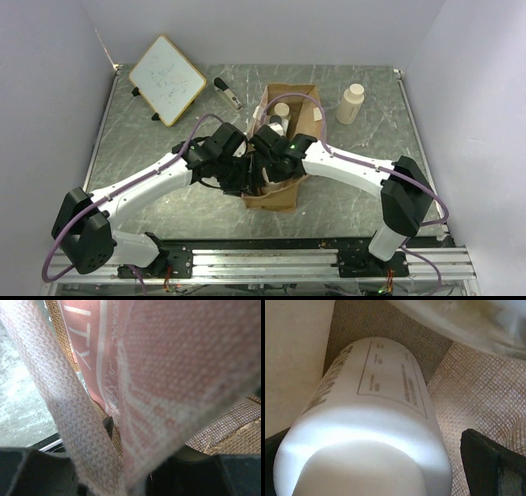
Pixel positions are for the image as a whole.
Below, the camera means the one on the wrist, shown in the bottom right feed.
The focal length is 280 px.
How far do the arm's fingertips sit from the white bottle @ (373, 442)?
The white bottle @ (373, 442) is 5.3 centimetres away.

